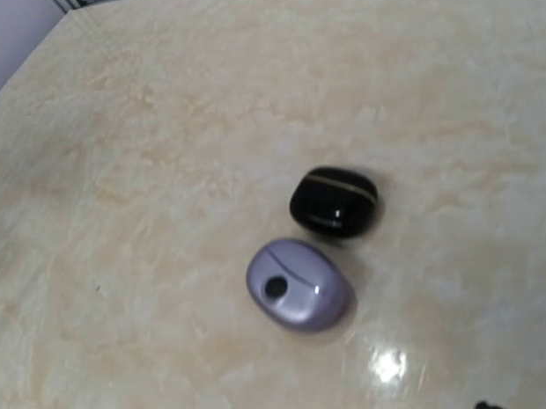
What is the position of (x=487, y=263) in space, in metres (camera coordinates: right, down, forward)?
(0.118, 0.032, 0.232)

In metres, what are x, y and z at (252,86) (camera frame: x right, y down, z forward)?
(-0.019, -0.107, 0.402)

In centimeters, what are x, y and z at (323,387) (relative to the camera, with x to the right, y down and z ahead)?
(2.8, 10.0, 23.3)

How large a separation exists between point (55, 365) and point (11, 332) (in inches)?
3.17

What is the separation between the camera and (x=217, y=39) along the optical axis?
476 mm

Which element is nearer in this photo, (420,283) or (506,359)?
(506,359)

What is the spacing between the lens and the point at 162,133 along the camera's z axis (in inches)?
16.55

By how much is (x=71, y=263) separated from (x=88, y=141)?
0.528ft

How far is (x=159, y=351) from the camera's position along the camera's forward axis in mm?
289

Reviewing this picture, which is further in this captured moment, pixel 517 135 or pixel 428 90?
pixel 428 90

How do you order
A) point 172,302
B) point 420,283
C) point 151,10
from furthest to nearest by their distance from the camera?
1. point 151,10
2. point 172,302
3. point 420,283

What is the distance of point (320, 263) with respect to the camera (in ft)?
0.808

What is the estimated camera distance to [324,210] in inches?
10.66

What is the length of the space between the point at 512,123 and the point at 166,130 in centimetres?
29.9

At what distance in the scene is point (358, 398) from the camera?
0.730ft

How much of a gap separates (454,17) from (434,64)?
0.060 metres

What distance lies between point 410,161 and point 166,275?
7.51 inches

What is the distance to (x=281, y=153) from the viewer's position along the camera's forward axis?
0.341m

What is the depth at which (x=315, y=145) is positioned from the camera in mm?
331

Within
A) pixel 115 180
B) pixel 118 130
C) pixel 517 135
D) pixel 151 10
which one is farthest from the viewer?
pixel 151 10

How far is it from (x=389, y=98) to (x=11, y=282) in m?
0.388

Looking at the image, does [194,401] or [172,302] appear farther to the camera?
[172,302]

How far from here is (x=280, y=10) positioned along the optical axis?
0.455m
